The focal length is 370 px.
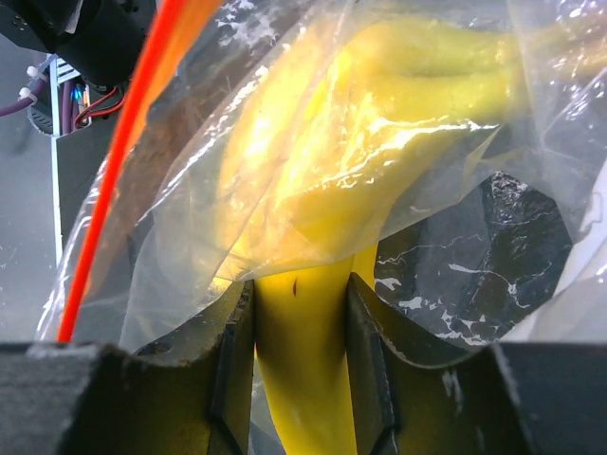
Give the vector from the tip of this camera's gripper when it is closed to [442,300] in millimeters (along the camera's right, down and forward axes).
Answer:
(86, 24, 81)

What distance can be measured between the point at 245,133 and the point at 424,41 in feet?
0.212

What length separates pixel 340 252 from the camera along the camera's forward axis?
0.120m

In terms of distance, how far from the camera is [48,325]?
28.2cm

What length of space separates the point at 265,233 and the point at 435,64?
7.4 cm

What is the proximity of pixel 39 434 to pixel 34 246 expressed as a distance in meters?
0.343

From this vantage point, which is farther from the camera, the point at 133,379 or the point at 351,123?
the point at 351,123

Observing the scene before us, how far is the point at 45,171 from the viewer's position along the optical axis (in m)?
0.322

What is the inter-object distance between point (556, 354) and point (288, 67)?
0.379 feet

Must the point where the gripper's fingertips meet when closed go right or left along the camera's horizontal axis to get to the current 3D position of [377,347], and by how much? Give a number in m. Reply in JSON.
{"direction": "right", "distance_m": 0.017}

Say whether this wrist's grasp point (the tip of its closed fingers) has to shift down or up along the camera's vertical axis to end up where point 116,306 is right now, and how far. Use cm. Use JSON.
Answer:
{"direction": "down", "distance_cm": 3.4}

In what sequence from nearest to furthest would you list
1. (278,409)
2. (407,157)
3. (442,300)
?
(407,157), (278,409), (442,300)

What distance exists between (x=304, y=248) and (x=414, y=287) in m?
0.142

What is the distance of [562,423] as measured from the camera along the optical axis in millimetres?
29

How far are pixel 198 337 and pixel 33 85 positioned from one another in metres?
0.388

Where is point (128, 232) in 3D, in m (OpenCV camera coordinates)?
(-0.134, 0.001, 0.277)

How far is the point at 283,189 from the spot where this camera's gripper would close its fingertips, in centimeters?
4.7

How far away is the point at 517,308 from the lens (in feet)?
0.723

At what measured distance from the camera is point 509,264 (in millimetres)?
227

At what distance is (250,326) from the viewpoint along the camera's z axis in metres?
0.113

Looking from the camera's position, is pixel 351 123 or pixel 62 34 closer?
pixel 351 123

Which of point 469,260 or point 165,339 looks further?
point 469,260

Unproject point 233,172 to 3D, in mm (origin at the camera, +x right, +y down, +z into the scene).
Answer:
(-25, -20, 127)

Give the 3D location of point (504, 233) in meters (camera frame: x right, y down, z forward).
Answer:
(0.124, 0.001, 0.232)

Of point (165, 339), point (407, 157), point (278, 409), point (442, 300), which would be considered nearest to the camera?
point (165, 339)

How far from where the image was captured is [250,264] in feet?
0.398

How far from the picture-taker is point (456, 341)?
0.224 metres
